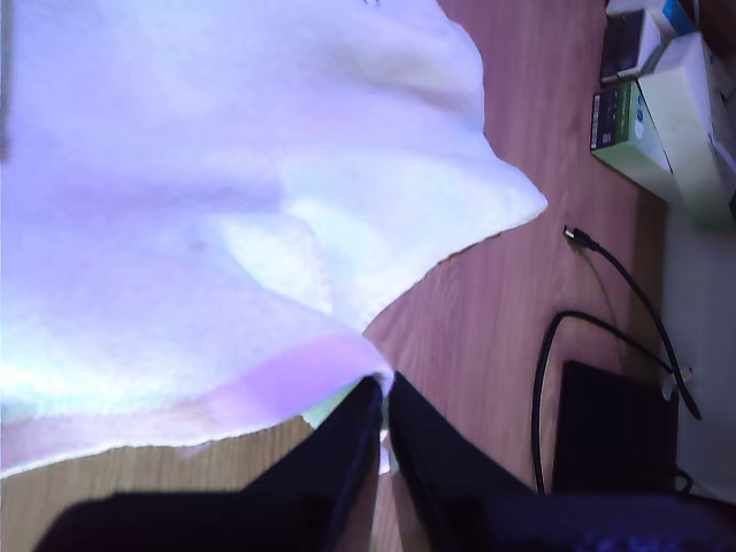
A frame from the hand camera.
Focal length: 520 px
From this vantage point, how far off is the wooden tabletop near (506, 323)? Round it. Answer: 32 cm
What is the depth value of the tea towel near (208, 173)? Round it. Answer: 19 cm
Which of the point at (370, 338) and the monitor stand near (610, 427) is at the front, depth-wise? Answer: the point at (370, 338)
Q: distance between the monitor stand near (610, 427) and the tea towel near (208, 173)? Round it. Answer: 33 cm
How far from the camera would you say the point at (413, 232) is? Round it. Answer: 24 cm
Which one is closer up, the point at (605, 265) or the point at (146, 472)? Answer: the point at (146, 472)
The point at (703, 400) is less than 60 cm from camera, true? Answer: yep
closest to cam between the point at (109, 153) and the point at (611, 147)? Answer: the point at (109, 153)
